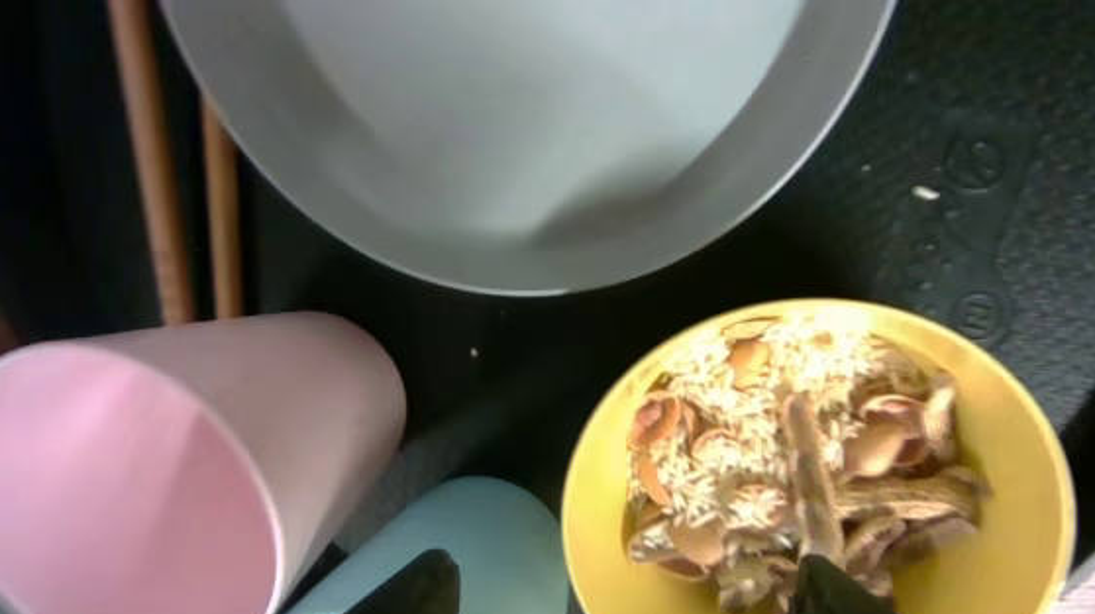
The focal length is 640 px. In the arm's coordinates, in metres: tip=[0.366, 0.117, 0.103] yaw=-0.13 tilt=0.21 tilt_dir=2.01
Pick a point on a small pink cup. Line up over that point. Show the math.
Small pink cup: at (261, 422)
Spot straight below the gripper: (658, 393)
Error right in the image ≈ -0.078 m
Error up in the image ≈ 0.011 m (measured in the arm's xy plane; from this camera angle, the point appears below the landing spot)
Image right, in the arm's axes = (cos(yaw), sin(yaw)) = (cos(-0.13), sin(-0.13)) = (0.992, -0.130)
Image up, in the arm's axes = (-sin(yaw), cos(yaw)) = (0.130, 0.992)
Move = error right * image right + error up * image up = -0.078 * (0.992, -0.130) + 0.011 * (0.130, 0.992) = (-0.076, 0.021) m
Goal = tip + move = (0.366, 0.117) + (-0.076, 0.021) = (0.290, 0.138) m
Length of the move = sqrt((-0.076)^2 + 0.021^2) = 0.079 m
Lined up already (within 0.02 m)? 0.079 >= 0.02, so no
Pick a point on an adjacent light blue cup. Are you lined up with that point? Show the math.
Adjacent light blue cup: at (475, 518)
Spot straight below the gripper: (658, 393)
Error right in the image ≈ -0.050 m
Error up in the image ≈ -0.034 m
Image right, in the arm's axes = (cos(yaw), sin(yaw)) = (cos(-0.13), sin(-0.13)) = (0.992, -0.130)
Image up, in the arm's axes = (-sin(yaw), cos(yaw)) = (0.130, 0.992)
Move = error right * image right + error up * image up = -0.050 * (0.992, -0.130) + (-0.034) * (0.130, 0.992) = (-0.054, -0.027) m
Goal = tip + move = (0.366, 0.117) + (-0.054, -0.027) = (0.312, 0.090) m
Length of the move = sqrt((-0.054)^2 + (-0.027)^2) = 0.060 m
Lined up (within 0.02 m)? 0.060 >= 0.02, so no
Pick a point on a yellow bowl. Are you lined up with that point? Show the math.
Yellow bowl: at (976, 595)
Spot straight below the gripper: (658, 393)
Error right in the image ≈ 0.087 m
Error up in the image ≈ -0.048 m
Image right, in the arm's axes = (cos(yaw), sin(yaw)) = (cos(-0.13), sin(-0.13)) = (0.992, -0.130)
Image up, in the arm's axes = (-sin(yaw), cos(yaw)) = (0.130, 0.992)
Move = error right * image right + error up * image up = 0.087 * (0.992, -0.130) + (-0.048) * (0.130, 0.992) = (0.080, -0.059) m
Goal = tip + move = (0.366, 0.117) + (0.080, -0.059) = (0.446, 0.058) m
Length of the move = sqrt(0.080^2 + (-0.059)^2) = 0.099 m
Lined up (within 0.02 m)? 0.099 >= 0.02, so no
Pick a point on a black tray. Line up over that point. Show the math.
Black tray: at (1060, 114)
Spot straight below the gripper: (658, 393)
Error right in the image ≈ 0.103 m
Error up in the image ≈ 0.077 m
Image right, in the arm's axes = (cos(yaw), sin(yaw)) = (cos(-0.13), sin(-0.13)) = (0.992, -0.130)
Image up, in the arm's axes = (-sin(yaw), cos(yaw)) = (0.130, 0.992)
Move = error right * image right + error up * image up = 0.103 * (0.992, -0.130) + 0.077 * (0.130, 0.992) = (0.112, 0.063) m
Goal = tip + move = (0.366, 0.117) + (0.112, 0.063) = (0.478, 0.180) m
Length of the move = sqrt(0.112^2 + 0.063^2) = 0.129 m
Lined up already (within 0.02 m)? 0.129 >= 0.02, so no
